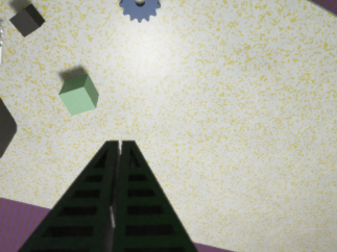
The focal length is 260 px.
what is distance of the cube seen at (79, 95) to the camera
34.0cm
Does the block seen at (27, 20) appear closer to the camera than pixel (282, 30) in this picture?
Yes
Camera-to-pixel (256, 171) range?
52.5cm
Judge whether pixel (40, 169) lies more than 40cm away from the camera.
Yes
Depth to pixel (253, 145), please.
48.0cm
